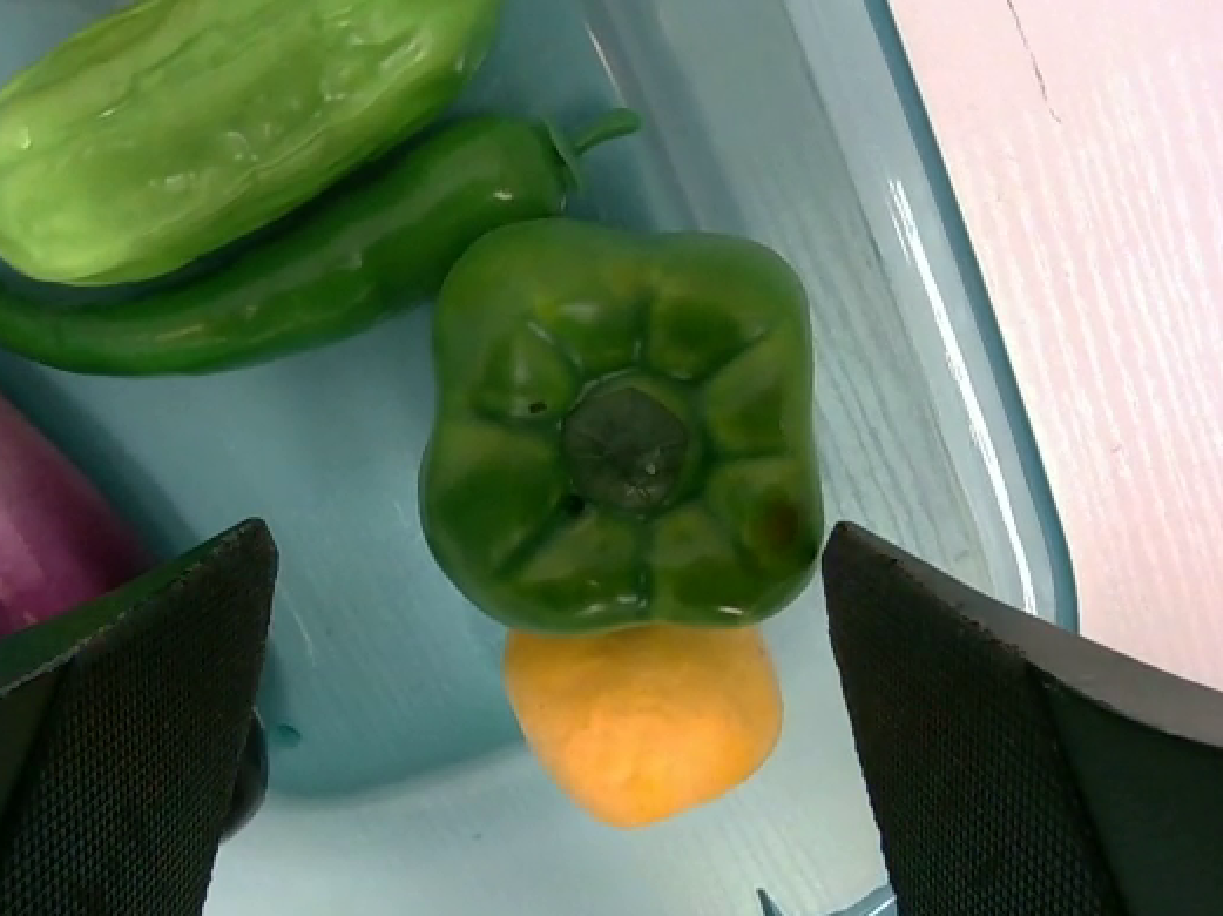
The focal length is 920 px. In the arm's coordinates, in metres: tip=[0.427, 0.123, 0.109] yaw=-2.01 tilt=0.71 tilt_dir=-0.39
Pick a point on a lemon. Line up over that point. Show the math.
Lemon: pixel (644, 719)
Spot straight below the gripper: (543, 580)
Gap right in the image ≈ 0.020 m
Gap up in the image ≈ -0.043 m
Image right, in the arm's axes = (cos(yaw), sin(yaw)) = (cos(-2.01), sin(-2.01)) = (-0.425, -0.905)
Image up, in the arm's axes = (-sin(yaw), cos(yaw)) = (0.905, -0.425)
Move = gap right × image right + gap up × image up = 0.020 × (-0.425, -0.905) + (-0.043) × (0.905, -0.425) = (-0.047, 0.000) m
Goal = tip + move = (0.427, 0.123) + (-0.047, 0.000) = (0.380, 0.123) m
Distance to move = √((-0.047)² + 0.000²) = 0.047 m
Lined up before the move (within 0.02 m)? 0.047 ≥ 0.02, so no
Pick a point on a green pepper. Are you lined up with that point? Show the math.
Green pepper: pixel (620, 426)
Spot straight below the gripper: (543, 580)
Gap right in the image ≈ 0.013 m
Gap up in the image ≈ 0.026 m
Image right, in the arm's axes = (cos(yaw), sin(yaw)) = (cos(-2.01), sin(-2.01)) = (-0.425, -0.905)
Image up, in the arm's axes = (-sin(yaw), cos(yaw)) = (0.905, -0.425)
Move = gap right × image right + gap up × image up = 0.013 × (-0.425, -0.905) + 0.026 × (0.905, -0.425) = (0.018, -0.023) m
Goal = tip + move = (0.427, 0.123) + (0.018, -0.023) = (0.445, 0.100) m
Distance to move = √(0.018² + (-0.023)²) = 0.029 m
Lined up (within 0.02 m)? 0.029 ≥ 0.02, so no
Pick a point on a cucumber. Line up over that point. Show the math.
Cucumber: pixel (233, 83)
Spot straight below the gripper: (543, 580)
Gap right in the image ≈ -0.061 m
Gap up in the image ≈ 0.091 m
Image right, in the arm's axes = (cos(yaw), sin(yaw)) = (cos(-2.01), sin(-2.01)) = (-0.425, -0.905)
Image up, in the arm's axes = (-sin(yaw), cos(yaw)) = (0.905, -0.425)
Move = gap right × image right + gap up × image up = -0.061 × (-0.425, -0.905) + 0.091 × (0.905, -0.425) = (0.108, 0.017) m
Goal = tip + move = (0.427, 0.123) + (0.108, 0.017) = (0.535, 0.140) m
Distance to move = √(0.108² + 0.017²) = 0.109 m
Lined up before the move (within 0.02 m)? 0.109 ≥ 0.02, so no
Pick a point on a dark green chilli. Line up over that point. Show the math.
Dark green chilli: pixel (259, 283)
Spot straight below the gripper: (543, 580)
Gap right in the image ≈ -0.066 m
Gap up in the image ≈ 0.053 m
Image right, in the arm's axes = (cos(yaw), sin(yaw)) = (cos(-2.01), sin(-2.01)) = (-0.425, -0.905)
Image up, in the arm's axes = (-sin(yaw), cos(yaw)) = (0.905, -0.425)
Move = gap right × image right + gap up × image up = -0.066 × (-0.425, -0.905) + 0.053 × (0.905, -0.425) = (0.076, 0.037) m
Goal = tip + move = (0.427, 0.123) + (0.076, 0.037) = (0.503, 0.160) m
Distance to move = √(0.076² + 0.037²) = 0.085 m
Lined up before the move (within 0.02 m)? 0.085 ≥ 0.02, so no
